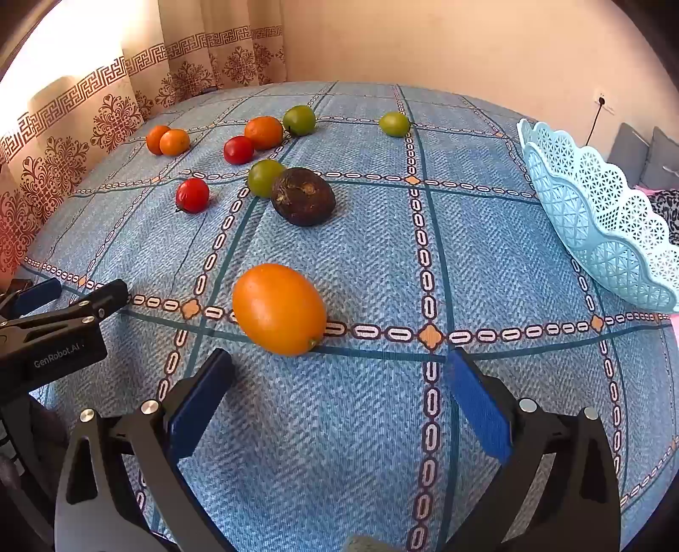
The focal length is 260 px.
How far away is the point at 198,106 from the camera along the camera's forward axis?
0.36m

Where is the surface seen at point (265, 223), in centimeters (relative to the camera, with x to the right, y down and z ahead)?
(-4.7, -3.6, 16.6)

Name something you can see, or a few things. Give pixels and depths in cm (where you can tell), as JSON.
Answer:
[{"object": "green tomato", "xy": [299, 120], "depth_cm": 23.2}, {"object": "counter", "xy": [382, 425], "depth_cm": 9.6}, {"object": "red tomato", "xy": [192, 194], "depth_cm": 16.7}, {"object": "large orange", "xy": [279, 309], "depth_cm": 9.8}, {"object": "dark avocado", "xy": [302, 196], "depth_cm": 15.1}, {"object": "curtain", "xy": [55, 140]}]

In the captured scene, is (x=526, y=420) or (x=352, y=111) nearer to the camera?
(x=526, y=420)

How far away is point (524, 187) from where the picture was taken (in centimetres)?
19.1

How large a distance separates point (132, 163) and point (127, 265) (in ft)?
0.72

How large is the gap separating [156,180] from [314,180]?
18.6cm

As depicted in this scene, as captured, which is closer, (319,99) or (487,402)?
(487,402)

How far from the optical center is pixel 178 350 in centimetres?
11.5

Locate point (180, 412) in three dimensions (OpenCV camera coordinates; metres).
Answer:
(-0.050, 0.042, 0.064)

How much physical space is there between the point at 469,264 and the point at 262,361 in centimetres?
12.7

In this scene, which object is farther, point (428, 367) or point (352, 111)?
point (352, 111)

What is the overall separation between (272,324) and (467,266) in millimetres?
115

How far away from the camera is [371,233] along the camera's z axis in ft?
0.52

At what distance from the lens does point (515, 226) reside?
0.16 m

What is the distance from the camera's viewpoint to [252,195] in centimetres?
18.2

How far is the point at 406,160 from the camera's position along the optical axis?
8.39 inches

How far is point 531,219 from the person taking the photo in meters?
0.16
